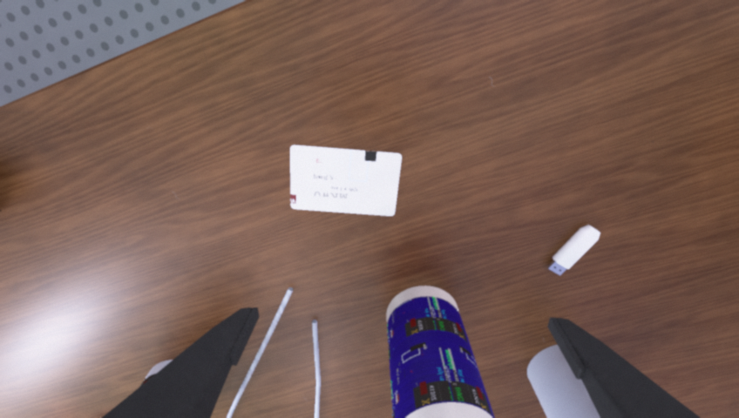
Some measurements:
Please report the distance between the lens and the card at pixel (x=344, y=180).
285 millimeters
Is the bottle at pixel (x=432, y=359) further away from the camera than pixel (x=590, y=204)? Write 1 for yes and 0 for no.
0
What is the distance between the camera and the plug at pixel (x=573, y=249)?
303 millimeters
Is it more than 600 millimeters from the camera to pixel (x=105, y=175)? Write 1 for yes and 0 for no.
0
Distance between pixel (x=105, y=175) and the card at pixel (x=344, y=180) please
190 millimeters
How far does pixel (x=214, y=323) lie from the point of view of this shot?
348 millimeters
